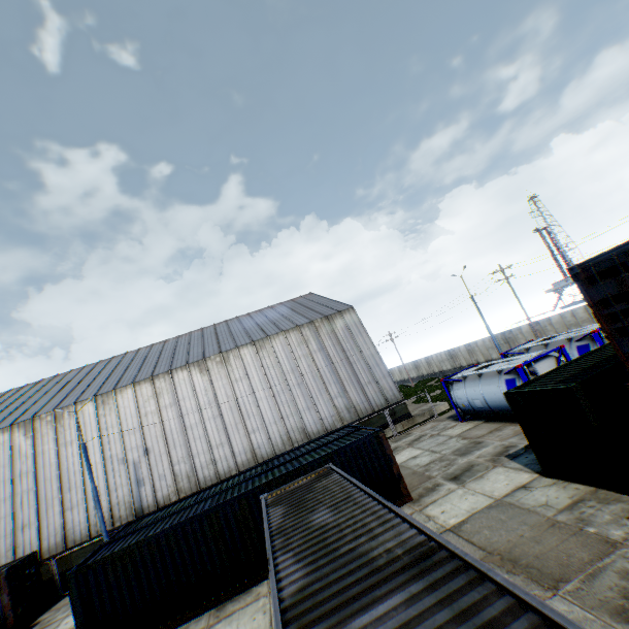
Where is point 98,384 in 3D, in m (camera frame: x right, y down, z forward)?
(-19.02, 6.27, 28.60)

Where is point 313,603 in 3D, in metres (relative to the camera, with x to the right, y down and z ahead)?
(-0.01, 3.99, 4.44)

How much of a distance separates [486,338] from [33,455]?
149ft

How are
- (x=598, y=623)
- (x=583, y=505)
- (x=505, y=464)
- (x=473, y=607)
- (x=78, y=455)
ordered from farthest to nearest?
(x=78, y=455), (x=505, y=464), (x=583, y=505), (x=598, y=623), (x=473, y=607)

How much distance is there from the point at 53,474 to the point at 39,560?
589cm

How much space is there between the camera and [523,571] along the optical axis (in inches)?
296

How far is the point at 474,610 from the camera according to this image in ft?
11.1

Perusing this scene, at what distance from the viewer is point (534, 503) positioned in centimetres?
992

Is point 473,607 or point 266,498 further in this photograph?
point 266,498

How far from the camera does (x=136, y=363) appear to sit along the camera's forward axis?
31967 mm

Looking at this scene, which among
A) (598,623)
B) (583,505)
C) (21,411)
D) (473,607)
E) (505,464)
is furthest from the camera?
(21,411)

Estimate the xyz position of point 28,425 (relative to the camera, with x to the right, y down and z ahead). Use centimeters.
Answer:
(-2150, 845, 2426)

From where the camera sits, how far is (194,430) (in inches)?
990

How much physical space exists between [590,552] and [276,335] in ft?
80.4

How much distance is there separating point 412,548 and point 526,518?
270 inches

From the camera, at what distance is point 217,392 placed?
26.7 m

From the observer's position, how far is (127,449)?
24.1 meters

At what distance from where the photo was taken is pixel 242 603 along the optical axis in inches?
419

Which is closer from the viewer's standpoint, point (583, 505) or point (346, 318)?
point (583, 505)

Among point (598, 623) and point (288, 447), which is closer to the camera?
point (598, 623)

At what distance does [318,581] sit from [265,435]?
21.6 meters

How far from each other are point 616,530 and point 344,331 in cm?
2345

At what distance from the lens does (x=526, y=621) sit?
302 cm
